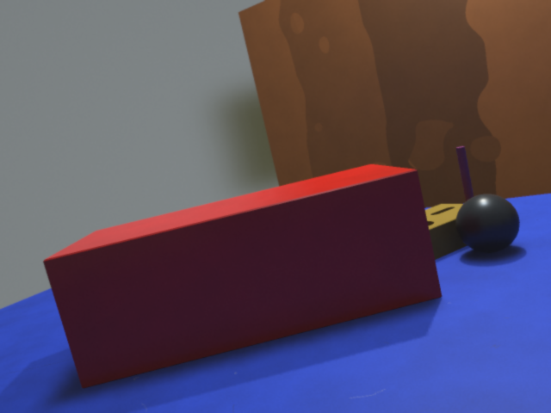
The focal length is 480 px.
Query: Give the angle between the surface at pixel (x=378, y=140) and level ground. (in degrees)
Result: approximately 90°
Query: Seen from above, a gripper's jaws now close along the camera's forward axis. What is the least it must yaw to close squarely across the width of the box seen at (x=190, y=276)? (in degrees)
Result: approximately 4°
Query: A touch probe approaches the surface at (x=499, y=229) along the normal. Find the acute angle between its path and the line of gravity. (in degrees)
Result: approximately 88°
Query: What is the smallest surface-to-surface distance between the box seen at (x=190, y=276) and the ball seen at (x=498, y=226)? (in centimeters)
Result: approximately 4 centimetres
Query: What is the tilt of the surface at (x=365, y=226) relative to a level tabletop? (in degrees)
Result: approximately 90°
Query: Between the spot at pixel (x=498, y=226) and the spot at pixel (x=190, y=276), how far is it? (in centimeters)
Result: approximately 21 centimetres
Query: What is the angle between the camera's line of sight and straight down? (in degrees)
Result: approximately 82°
